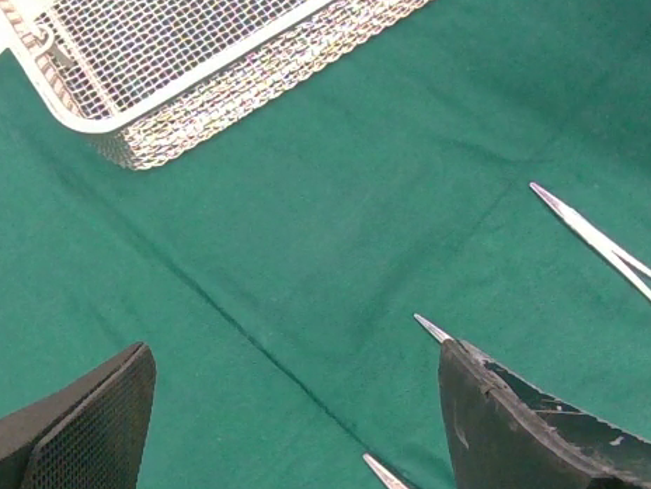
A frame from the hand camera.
Do I correct left or right to get aligned with the scissors at (x=622, y=262)? Use a full sentence.
With respect to the fingers, the scissors at (x=622, y=262) is located on the right.
Distance of the scissors at (x=622, y=262) from the lens? Use a full sentence.
Seen from the camera, the scissors at (x=622, y=262) lies at a depth of 12.2 inches.
